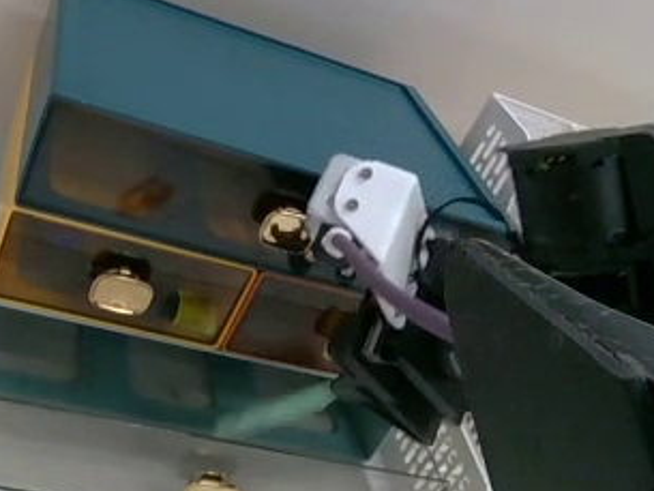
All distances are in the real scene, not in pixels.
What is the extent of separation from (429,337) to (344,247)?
0.235 ft

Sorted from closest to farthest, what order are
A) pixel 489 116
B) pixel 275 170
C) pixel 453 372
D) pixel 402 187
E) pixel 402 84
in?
pixel 402 187
pixel 453 372
pixel 275 170
pixel 489 116
pixel 402 84

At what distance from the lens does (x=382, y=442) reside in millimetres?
707

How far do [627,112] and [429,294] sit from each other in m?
0.548

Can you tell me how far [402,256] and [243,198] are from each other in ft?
0.425

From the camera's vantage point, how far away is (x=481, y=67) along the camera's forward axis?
814 millimetres

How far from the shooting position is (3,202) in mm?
505

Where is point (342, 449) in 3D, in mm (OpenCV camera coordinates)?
(10, 158, 678)

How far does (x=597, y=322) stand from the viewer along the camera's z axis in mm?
106

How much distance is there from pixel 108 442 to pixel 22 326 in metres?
0.113

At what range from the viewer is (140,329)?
1.795 ft

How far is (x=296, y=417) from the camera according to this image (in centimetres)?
67.5

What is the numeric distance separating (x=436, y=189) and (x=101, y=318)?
0.240 meters

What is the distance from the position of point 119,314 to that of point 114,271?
0.038m

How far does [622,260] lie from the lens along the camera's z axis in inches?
14.31

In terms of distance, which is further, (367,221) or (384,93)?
(384,93)

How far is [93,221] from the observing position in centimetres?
48.9

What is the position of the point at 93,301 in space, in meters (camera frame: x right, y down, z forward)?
(-0.145, 0.035, 0.511)

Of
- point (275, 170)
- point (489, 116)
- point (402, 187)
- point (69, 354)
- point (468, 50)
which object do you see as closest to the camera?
point (402, 187)

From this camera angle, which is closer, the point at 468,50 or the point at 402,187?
the point at 402,187

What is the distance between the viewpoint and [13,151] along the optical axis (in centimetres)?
53.8

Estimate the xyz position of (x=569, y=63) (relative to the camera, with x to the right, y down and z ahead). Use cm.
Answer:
(23.4, -17.8, 83.4)

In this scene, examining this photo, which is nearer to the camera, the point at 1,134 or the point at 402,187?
the point at 402,187
